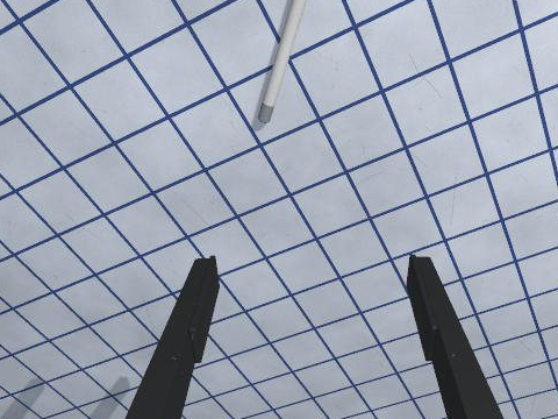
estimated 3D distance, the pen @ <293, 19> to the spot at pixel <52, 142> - 15.8 cm
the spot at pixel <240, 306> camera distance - 34.7 cm
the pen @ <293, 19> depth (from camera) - 22.3 cm
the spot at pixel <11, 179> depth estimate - 29.6 cm
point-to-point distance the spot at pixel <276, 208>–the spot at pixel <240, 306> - 9.1 cm
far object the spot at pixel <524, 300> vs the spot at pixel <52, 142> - the spot at pixel <524, 300>
